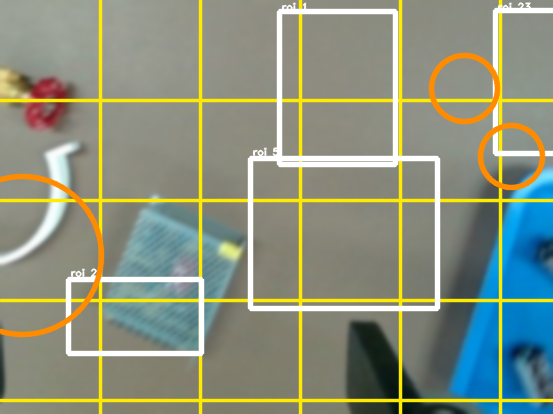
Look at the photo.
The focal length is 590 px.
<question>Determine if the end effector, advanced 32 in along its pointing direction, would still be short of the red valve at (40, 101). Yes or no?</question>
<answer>no</answer>
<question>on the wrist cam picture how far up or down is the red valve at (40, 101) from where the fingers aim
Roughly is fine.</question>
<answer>Just 2 in up.</answer>
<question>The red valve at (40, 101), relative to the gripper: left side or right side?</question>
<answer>I'm going with left.</answer>
